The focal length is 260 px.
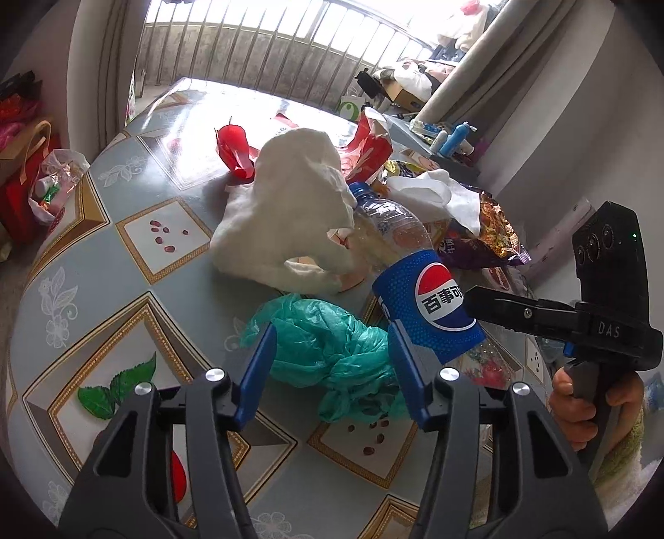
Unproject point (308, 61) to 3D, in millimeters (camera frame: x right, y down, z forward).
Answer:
(-215, -1689, 1626)

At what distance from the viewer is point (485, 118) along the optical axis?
118.9 centimetres

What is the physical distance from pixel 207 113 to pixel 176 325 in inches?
13.39

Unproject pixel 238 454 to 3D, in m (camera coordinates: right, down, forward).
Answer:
(-0.054, 0.108, 0.107)

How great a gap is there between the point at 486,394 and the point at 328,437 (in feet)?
0.361

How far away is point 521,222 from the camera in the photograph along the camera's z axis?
1.359m

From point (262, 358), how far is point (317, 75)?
7.696 ft

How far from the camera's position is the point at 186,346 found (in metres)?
0.133

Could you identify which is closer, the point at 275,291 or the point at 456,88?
the point at 275,291

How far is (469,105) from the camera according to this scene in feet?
3.694

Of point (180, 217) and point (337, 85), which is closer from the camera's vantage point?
point (180, 217)

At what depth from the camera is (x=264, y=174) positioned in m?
0.154

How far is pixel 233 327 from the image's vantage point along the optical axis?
156 millimetres

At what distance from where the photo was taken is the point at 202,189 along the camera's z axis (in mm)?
217

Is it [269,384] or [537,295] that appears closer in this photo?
[269,384]

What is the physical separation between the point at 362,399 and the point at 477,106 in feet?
5.383

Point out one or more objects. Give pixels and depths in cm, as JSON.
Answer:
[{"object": "empty Pepsi bottle", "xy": [432, 307], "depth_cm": 15.9}, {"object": "red wrapper", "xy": [235, 149], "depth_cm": 21.9}, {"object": "patterned table", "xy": [125, 257], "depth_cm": 14.1}, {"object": "white cloth bag", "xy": [291, 216], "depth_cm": 16.0}, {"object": "crumpled green plastic bag", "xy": [328, 353], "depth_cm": 12.8}]

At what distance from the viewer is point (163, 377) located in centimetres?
11.4
